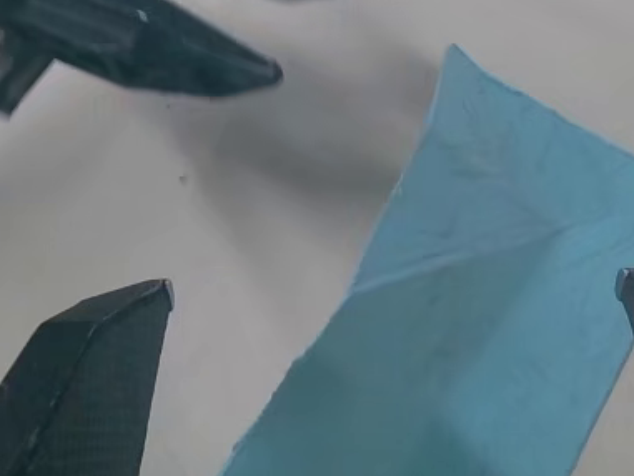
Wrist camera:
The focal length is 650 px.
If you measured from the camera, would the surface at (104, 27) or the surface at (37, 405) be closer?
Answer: The surface at (37, 405).
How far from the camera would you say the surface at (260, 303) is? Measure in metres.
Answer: About 0.197 metres.
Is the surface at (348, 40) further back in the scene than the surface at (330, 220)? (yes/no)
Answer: Yes.
